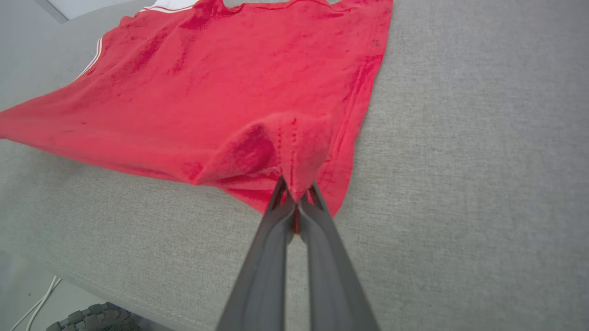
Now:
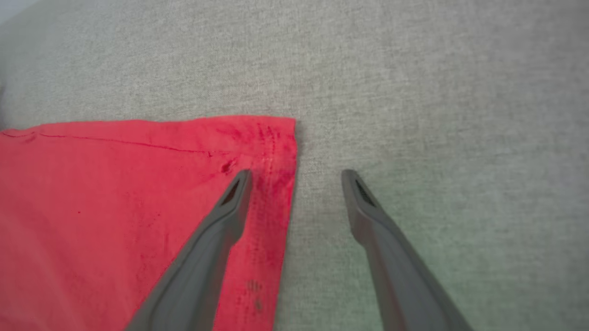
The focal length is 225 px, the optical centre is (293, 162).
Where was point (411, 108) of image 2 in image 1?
[441, 45]
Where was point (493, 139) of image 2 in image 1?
[478, 59]
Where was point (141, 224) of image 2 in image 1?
[285, 78]
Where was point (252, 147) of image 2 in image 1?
[359, 50]
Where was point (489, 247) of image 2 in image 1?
[475, 96]
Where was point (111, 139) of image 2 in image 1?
[270, 43]
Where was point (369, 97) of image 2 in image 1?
[421, 39]
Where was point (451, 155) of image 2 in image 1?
[459, 62]
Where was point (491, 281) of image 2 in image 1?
[476, 109]
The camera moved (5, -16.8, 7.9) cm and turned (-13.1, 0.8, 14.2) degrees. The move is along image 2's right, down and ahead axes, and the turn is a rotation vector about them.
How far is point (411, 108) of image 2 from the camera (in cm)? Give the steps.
In image 1: (441, 45)
Lens distortion: small
With the camera's turn undone = (441, 45) rotated by (13.1, -0.8, -14.2) degrees = (418, -70)
Shift in y = -70 - 108 = -178 px
Pixels from centre = -70 - 162 = -232 px
Depth = (focal length · move down - pixels from centre · move ahead) / shift = (225 · (-16.8) - (-232) · 7.9) / (-178) = (-3780 - (-1832.8)) / (-178) = -1947.2 / (-178) = 10.9 cm
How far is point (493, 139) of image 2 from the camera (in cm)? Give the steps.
In image 1: (478, 59)
Lens distortion: too large to triangulate
Depth by eye ≈ 9.4 cm
